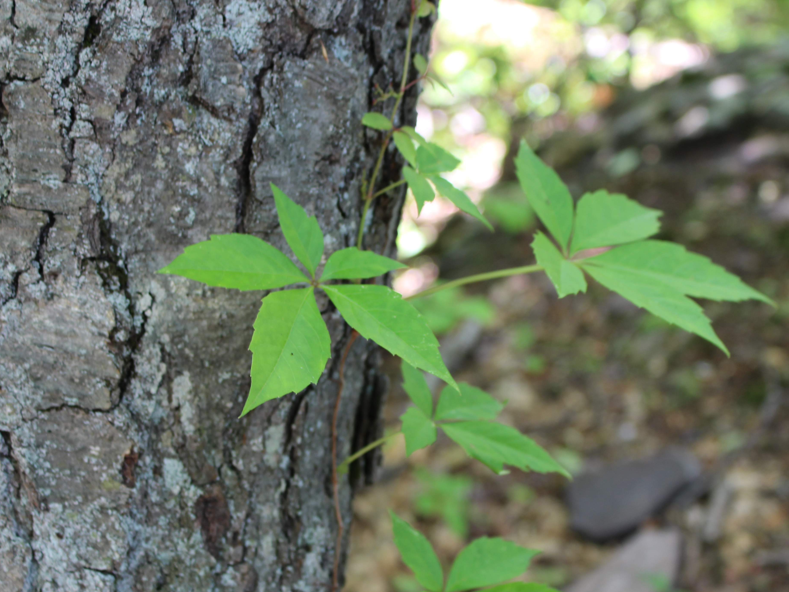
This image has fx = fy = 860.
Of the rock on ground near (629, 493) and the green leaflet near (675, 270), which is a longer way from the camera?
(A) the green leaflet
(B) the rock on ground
B
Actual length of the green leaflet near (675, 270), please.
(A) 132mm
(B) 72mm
B
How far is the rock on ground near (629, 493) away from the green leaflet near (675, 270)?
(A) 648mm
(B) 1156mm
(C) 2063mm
A
